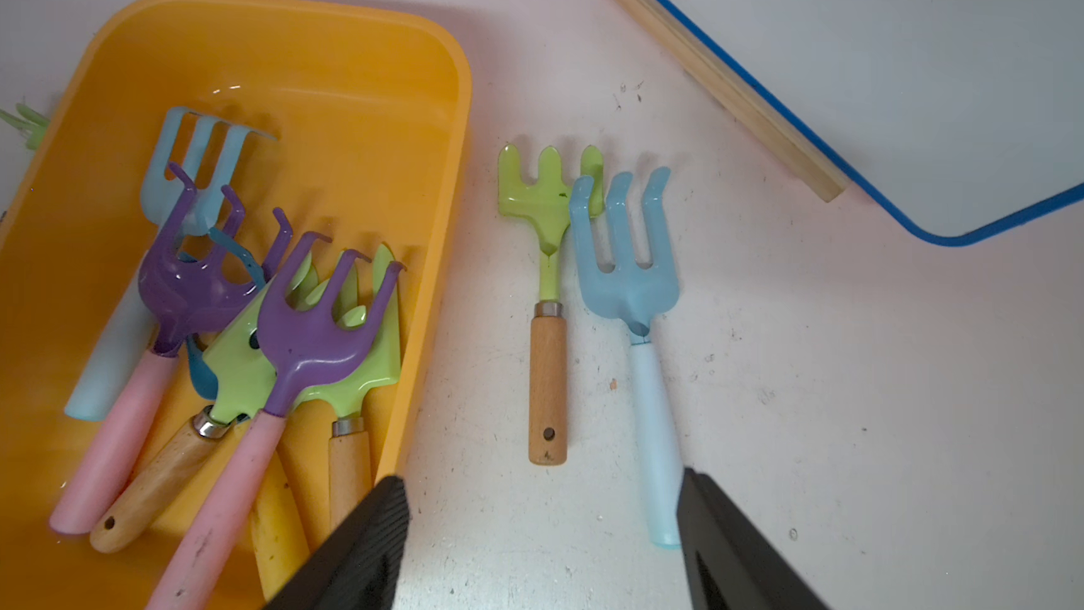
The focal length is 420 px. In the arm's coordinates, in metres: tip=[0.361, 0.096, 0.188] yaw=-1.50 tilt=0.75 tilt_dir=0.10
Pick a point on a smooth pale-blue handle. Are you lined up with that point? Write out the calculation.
Smooth pale-blue handle: at (660, 458)
Where the gripper would land if lowered straight down: (560, 435)
Gap right in the image ≈ 0.055 m
Gap up in the image ≈ -0.012 m
Image right, in the arm's axes = (cos(yaw), sin(yaw)) = (cos(-1.50), sin(-1.50)) = (0.071, -0.997)
Image up, in the arm's axes = (-sin(yaw), cos(yaw)) = (0.997, 0.071)
Move = gap right · image right + gap up · image up = 0.055 · (0.071, -0.997) + (-0.012) · (0.997, 0.071) = (-0.008, -0.056) m
Target = tip + move = (0.361, 0.096) + (-0.008, -0.056) = (0.353, 0.040) m
Distance to move = √((-0.008)² + (-0.056)²) = 0.057 m
Lined up (within 0.02 m)? 0.057 ≥ 0.02, so no
